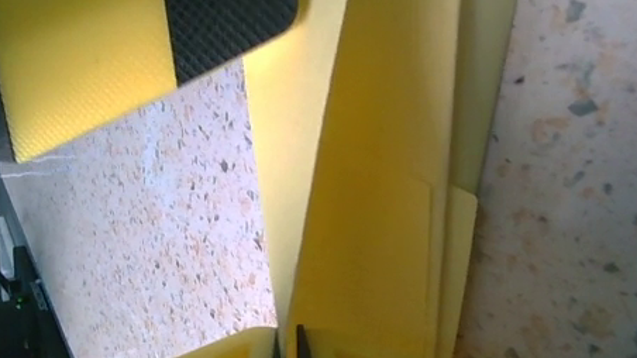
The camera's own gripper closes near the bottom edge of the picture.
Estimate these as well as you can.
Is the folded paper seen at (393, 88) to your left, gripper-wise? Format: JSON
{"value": false}
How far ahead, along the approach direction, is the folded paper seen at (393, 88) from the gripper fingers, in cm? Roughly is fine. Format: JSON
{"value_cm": 1}
